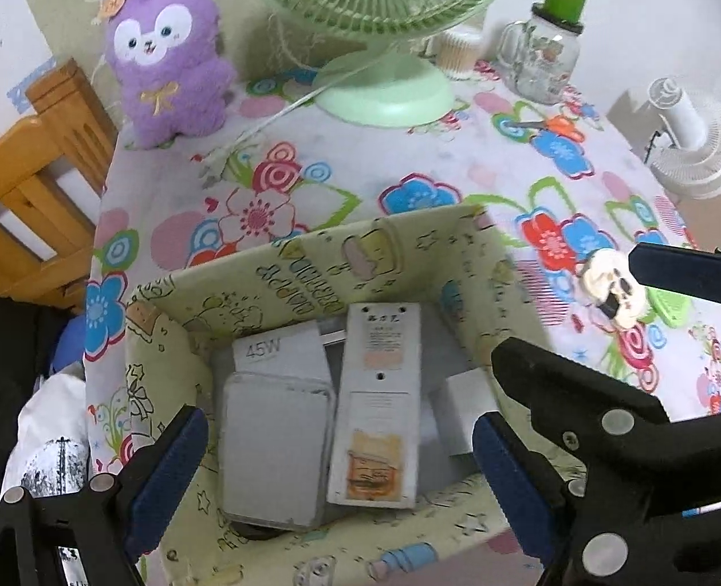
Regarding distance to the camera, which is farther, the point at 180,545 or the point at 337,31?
the point at 337,31

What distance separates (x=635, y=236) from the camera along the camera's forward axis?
30.2 centimetres

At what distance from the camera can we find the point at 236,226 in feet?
0.95

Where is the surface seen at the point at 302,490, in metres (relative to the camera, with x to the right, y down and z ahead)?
(-0.028, 0.100, 0.156)

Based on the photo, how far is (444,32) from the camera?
1.173 feet

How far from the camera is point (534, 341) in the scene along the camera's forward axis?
0.503 ft

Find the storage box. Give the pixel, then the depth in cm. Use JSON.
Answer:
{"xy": [392, 251], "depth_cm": 18.8}

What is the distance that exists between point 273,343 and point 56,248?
1.867 ft

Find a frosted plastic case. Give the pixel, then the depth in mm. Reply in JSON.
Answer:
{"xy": [275, 455], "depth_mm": 159}

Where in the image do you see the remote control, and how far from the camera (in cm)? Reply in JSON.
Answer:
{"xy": [378, 409], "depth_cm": 17.4}

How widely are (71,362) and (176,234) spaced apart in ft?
1.53

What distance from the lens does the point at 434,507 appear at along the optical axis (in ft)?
0.47

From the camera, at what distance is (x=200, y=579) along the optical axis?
10.2 centimetres

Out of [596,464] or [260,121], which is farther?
[260,121]

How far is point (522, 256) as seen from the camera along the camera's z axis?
0.28 meters

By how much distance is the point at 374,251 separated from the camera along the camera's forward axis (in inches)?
7.22

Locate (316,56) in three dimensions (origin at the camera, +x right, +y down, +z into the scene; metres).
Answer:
(-0.055, -0.327, 0.404)

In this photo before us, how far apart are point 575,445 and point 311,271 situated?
0.487ft

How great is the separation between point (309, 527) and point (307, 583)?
0.06 meters

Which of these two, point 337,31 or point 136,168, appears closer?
point 337,31
